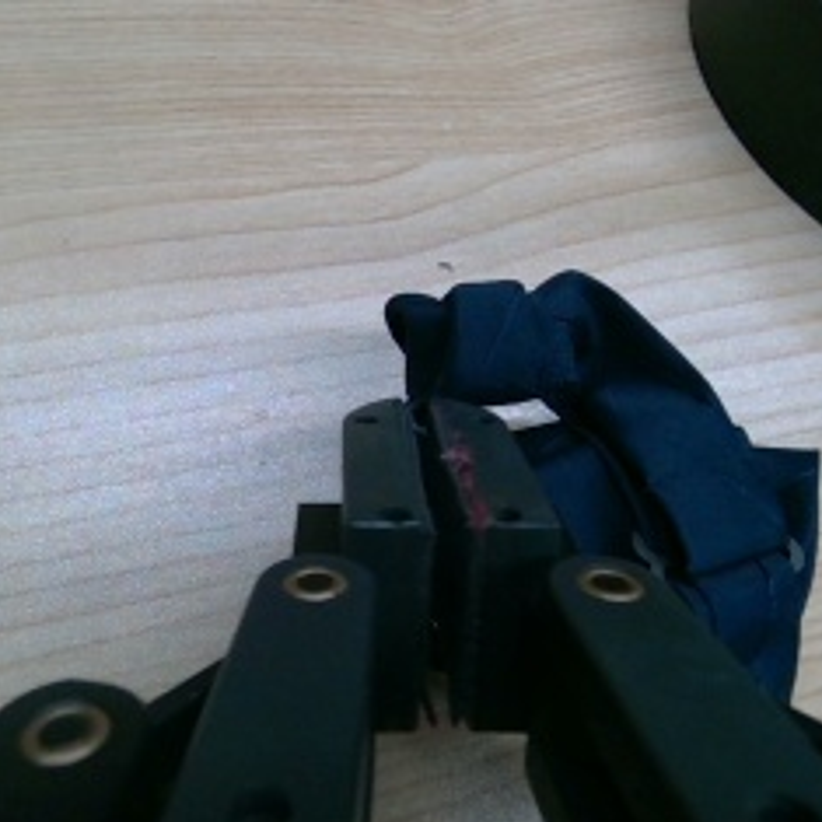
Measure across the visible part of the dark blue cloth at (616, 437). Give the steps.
Real size ≈ 5.7 cm
Opposite edges: (441, 299), (809, 590)
Size in pixels = √((809 - 441)² + (590 - 299)²) = 469 px
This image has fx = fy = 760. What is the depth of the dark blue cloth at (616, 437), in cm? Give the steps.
Depth = focal length · real size / size in pixels = 760 · 5.7 / 469 = 9.2 cm
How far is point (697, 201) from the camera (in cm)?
15.8
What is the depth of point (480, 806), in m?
0.106
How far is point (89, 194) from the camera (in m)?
0.143
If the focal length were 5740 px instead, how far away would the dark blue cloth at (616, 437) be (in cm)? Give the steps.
Depth = focal length · real size / size in pixels = 5740 · 5.7 / 469 = 69.8 cm
